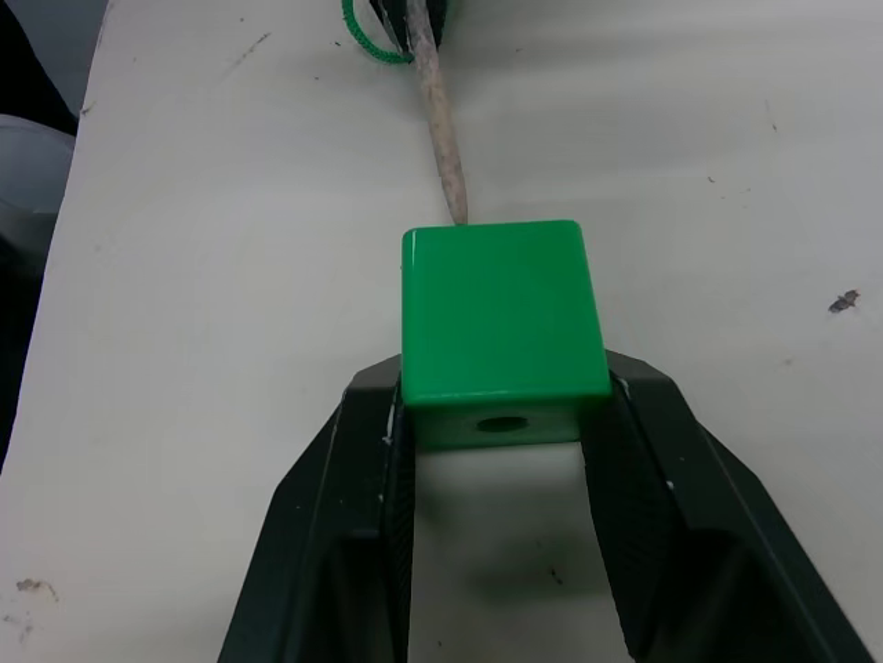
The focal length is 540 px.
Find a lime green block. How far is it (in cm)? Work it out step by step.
Position in the image: (504, 365)
Edges: (403, 340), (599, 328)
Size in the image = √((599 − 403)² + (340 − 328)²) = 196 px
Physical size ≈ 2.8 cm
Distance from the camera = focal length × physical size ÷ size in the image = 540 × 2.8 ÷ 196 = 7.7 cm
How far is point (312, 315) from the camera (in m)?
0.111
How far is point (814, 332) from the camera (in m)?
0.105
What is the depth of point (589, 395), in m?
0.073
